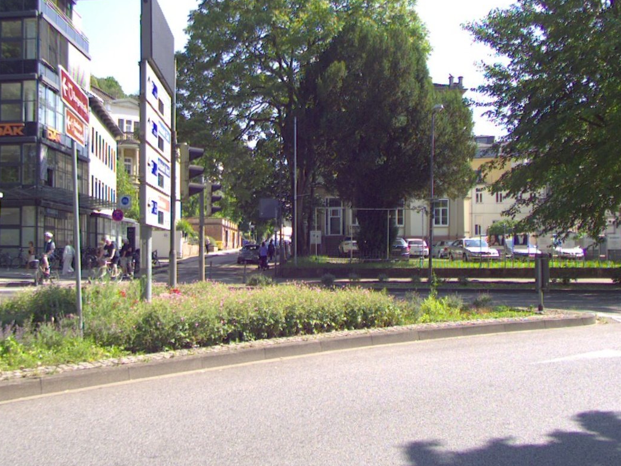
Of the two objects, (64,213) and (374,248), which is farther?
(64,213)

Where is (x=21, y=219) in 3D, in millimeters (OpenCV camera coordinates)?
(-15593, -685, 30533)

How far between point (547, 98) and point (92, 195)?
30.0m

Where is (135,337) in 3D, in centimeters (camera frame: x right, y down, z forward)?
(-223, 129, 734)

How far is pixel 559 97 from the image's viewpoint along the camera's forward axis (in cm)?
2439

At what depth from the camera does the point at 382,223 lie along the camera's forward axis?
3143 cm

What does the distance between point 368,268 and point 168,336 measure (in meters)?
21.6

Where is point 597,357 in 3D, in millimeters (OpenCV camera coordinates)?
(3709, 1560, 8278)

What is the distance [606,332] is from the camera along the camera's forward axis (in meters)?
10.6

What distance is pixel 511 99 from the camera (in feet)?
78.0

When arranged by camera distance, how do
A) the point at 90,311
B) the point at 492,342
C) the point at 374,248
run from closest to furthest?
1. the point at 90,311
2. the point at 492,342
3. the point at 374,248

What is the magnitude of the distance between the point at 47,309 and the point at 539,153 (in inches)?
843

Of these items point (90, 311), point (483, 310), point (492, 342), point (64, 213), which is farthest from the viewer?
point (64, 213)

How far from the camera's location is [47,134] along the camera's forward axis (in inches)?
1232

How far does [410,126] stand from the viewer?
1207 inches

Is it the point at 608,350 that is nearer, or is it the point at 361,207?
the point at 608,350

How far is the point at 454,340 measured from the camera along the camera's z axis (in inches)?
372

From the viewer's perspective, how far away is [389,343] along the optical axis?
29.9 feet

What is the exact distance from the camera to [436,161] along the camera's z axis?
106 ft

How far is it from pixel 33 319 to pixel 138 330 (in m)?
2.42

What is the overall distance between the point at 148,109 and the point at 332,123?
19763 mm

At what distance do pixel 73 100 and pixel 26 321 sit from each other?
3001mm

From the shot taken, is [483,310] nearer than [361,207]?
Yes
